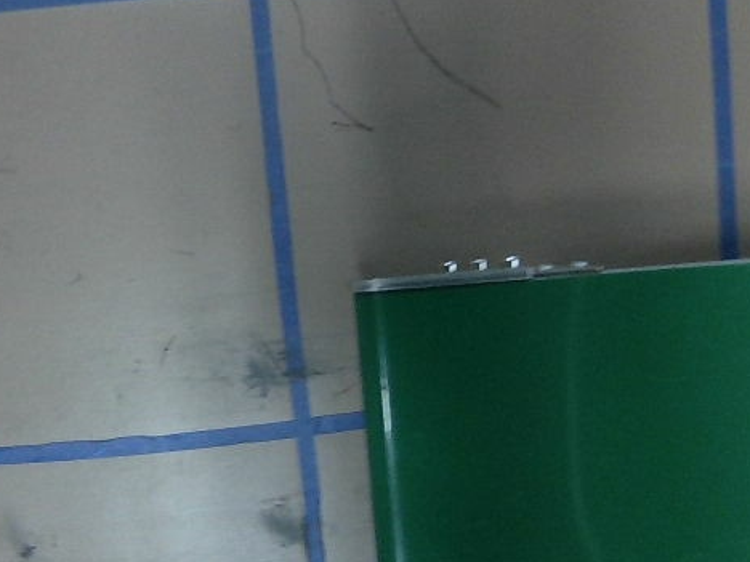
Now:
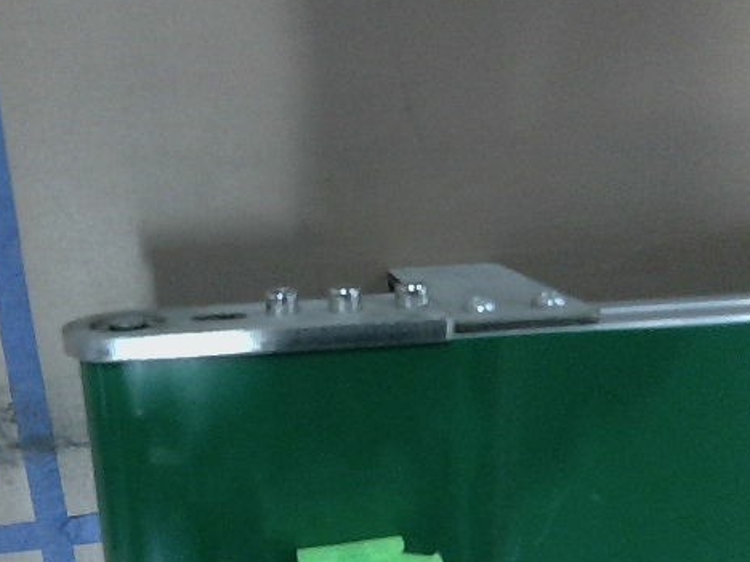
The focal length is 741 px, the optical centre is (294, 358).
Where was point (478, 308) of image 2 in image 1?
[543, 268]
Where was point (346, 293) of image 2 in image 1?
[480, 261]
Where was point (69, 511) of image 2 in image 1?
[312, 414]
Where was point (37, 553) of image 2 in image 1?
[294, 439]
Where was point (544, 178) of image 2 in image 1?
[575, 215]
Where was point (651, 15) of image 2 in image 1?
[627, 127]
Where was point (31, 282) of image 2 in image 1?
[298, 281]
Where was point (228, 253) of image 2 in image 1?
[403, 262]
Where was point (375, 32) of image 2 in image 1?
[479, 144]
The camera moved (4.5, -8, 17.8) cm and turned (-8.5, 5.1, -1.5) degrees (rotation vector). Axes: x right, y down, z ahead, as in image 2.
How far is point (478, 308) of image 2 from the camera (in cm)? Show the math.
In image 1: (543, 268)
Lens distortion: small
Corrected for the turn = (543, 268) rotated by (8.5, -5.1, 1.5) degrees = (481, 163)
Disparity in y = 163 - 308 = -145 px
Pixels from centre = 163 - 358 = -195 px
Depth = (focal length · move down - pixels from centre · move ahead) / disparity = (741 · (-8) - (-195) · 17.8) / (-145) = (-5928 - (-3471)) / (-145) = -2457 / (-145) = 16.9 cm
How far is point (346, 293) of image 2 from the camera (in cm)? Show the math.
In image 1: (480, 261)
Lens distortion: small
Corrected for the turn = (480, 261) rotated by (8.5, -5.1, 1.5) degrees = (420, 153)
Disparity in y = 153 - 293 = -140 px
Pixels from centre = 153 - 358 = -205 px
Depth = (focal length · move down - pixels from centre · move ahead) / disparity = (741 · (-8) - (-205) · 17.8) / (-140) = (-5928 - (-3649)) / (-140) = -2279 / (-140) = 16.3 cm
